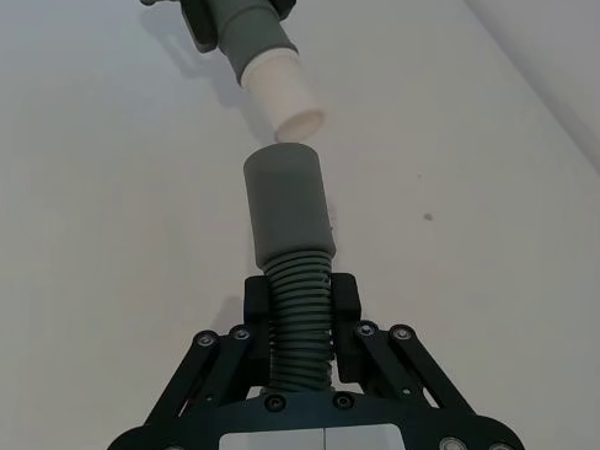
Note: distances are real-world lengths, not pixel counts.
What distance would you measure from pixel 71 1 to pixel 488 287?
0.852 ft

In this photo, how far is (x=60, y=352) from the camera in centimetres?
17.3

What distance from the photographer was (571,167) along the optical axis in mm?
298

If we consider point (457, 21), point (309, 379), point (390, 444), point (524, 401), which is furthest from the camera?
point (457, 21)

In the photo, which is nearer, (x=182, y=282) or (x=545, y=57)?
(x=182, y=282)

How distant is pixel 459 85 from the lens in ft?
1.001

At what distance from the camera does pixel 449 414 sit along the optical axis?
0.356ft

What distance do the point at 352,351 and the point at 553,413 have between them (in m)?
0.137

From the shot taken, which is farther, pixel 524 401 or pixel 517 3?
pixel 517 3

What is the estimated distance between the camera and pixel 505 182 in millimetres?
280

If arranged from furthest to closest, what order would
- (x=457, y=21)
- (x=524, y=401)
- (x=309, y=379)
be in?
(x=457, y=21), (x=524, y=401), (x=309, y=379)

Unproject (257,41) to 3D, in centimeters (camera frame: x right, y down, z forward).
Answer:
(-1.4, -6.1, 16.3)

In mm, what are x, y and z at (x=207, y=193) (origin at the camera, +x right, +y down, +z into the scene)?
(-42, -14, 218)

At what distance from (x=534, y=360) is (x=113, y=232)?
0.203 metres

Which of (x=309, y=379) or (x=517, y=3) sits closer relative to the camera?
(x=309, y=379)

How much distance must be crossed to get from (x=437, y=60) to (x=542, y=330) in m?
0.174

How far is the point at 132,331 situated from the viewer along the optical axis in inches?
7.16

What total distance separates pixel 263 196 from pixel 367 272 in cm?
8.7

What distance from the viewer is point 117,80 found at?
23.4cm

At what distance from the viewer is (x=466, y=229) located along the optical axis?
0.259m

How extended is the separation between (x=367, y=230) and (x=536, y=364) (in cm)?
10.3

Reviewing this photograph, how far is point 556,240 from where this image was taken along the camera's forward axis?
270 mm

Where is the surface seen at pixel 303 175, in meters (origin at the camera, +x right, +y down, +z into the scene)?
(0.001, -0.017, 0.168)
